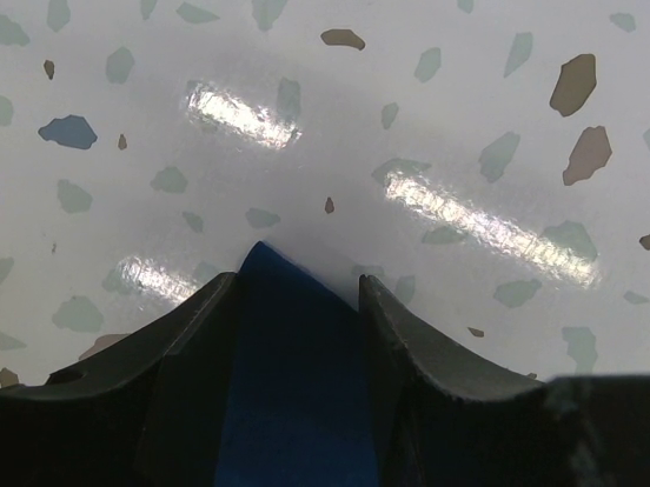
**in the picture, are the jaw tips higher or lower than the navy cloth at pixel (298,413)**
The jaw tips are higher in the picture.

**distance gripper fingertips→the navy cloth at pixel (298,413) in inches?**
Something like 1.9 inches.

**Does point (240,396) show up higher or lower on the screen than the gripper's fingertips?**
In the camera image, point (240,396) appears lower than the gripper's fingertips.

